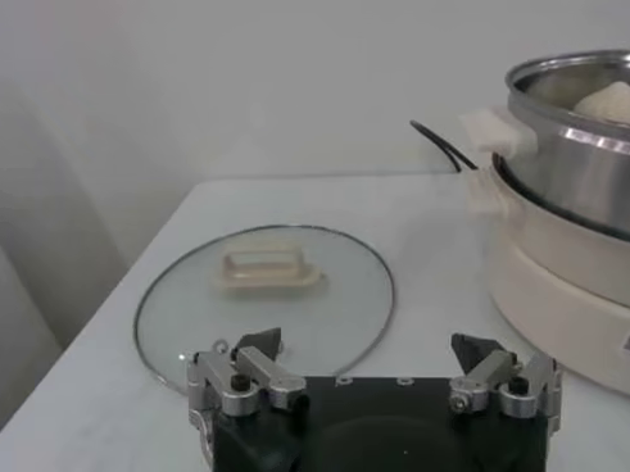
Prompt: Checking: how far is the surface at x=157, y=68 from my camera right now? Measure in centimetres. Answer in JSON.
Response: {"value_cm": 66.4}

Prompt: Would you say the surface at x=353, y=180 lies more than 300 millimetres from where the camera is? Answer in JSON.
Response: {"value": true}

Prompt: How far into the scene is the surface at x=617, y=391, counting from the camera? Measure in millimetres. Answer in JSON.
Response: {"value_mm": 321}

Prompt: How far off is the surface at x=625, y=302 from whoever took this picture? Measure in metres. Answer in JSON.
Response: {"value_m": 0.274}

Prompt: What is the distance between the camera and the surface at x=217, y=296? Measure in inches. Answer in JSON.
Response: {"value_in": 18.6}

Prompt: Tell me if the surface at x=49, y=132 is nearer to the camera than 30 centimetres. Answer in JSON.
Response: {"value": false}

